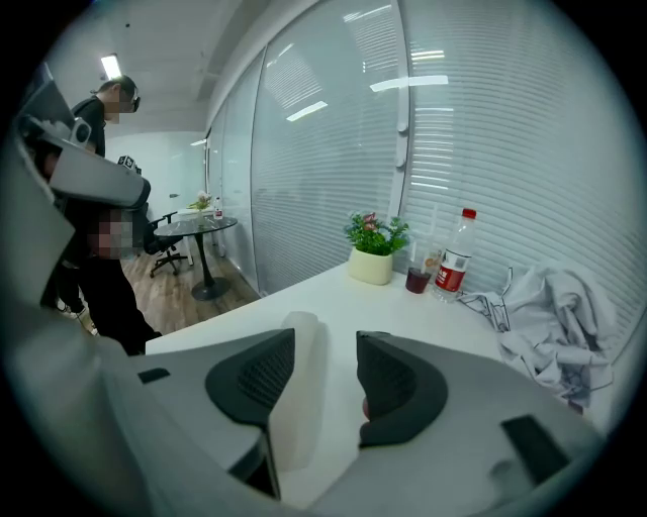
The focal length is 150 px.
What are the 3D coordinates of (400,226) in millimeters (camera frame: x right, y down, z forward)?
(205, -81, 382)

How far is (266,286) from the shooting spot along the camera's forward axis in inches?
50.74

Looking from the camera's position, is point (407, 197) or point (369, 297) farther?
point (407, 197)

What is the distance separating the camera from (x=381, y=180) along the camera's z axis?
17.60 inches

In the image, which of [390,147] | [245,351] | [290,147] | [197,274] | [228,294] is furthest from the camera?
[197,274]

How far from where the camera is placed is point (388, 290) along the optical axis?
36.3 centimetres

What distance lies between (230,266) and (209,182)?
5.506 feet

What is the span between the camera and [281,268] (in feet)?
3.338

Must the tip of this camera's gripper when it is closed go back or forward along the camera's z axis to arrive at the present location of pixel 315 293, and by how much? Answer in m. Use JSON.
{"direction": "forward", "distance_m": 0.228}

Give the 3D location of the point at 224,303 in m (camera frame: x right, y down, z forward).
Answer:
(-0.976, 0.459, 1.302)

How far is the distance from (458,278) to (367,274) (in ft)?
0.733

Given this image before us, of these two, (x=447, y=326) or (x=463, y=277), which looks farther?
(x=463, y=277)

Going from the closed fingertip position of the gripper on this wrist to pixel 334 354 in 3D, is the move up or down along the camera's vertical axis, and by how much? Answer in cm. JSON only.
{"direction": "down", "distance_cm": 8.8}

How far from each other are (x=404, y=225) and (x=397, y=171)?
169 millimetres

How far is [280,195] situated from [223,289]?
1.253 meters

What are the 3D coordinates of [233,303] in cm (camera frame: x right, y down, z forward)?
(-89.3, 45.7, 132.0)

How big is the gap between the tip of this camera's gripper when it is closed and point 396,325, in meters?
0.217

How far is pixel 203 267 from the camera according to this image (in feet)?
4.348

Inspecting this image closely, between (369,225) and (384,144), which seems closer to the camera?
(369,225)

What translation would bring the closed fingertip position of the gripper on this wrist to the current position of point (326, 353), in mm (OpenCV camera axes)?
(9, 87, 91)

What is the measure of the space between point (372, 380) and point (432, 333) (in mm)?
227

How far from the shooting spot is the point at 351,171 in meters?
0.511

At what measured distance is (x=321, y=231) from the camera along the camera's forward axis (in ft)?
2.234

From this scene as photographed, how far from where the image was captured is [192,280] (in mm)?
1548

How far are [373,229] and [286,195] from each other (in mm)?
616

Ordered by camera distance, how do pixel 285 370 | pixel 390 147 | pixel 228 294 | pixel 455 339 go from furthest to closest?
pixel 228 294 → pixel 390 147 → pixel 455 339 → pixel 285 370

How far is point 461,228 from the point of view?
273 mm
